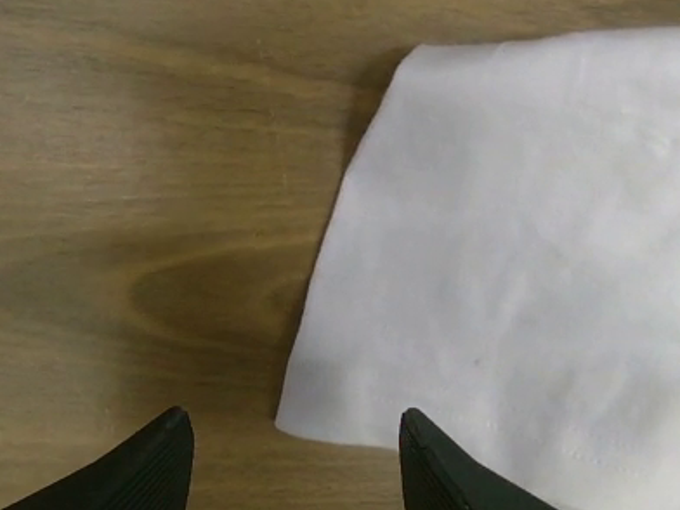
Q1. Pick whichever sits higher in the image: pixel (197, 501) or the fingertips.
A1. the fingertips

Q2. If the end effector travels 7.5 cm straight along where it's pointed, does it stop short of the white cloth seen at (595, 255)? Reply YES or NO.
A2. NO

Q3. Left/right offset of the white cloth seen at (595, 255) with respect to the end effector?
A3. 74 mm to the right

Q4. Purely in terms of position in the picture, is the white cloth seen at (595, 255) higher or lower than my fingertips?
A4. higher

